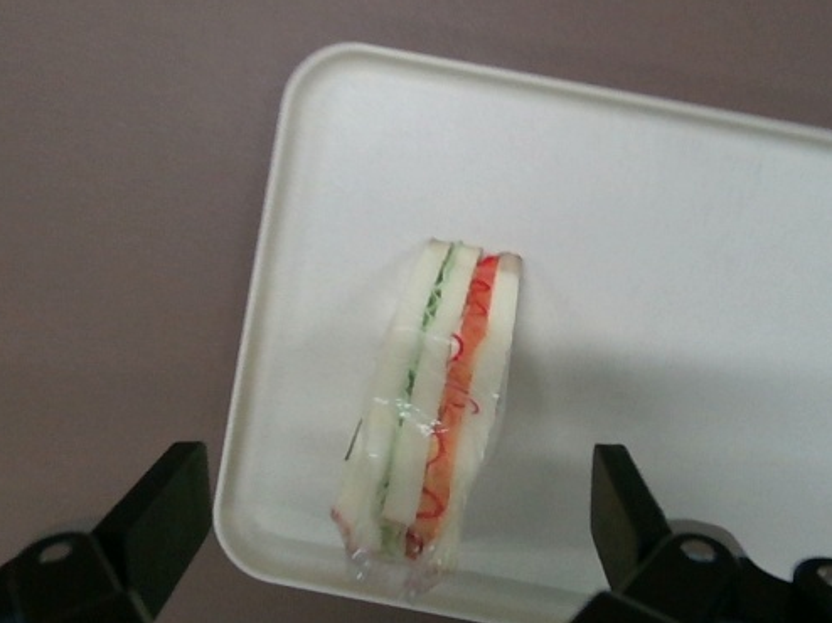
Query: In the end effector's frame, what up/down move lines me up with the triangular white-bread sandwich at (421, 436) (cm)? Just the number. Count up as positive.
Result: -3.8
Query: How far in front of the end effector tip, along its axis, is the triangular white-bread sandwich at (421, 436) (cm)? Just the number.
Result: 8.7
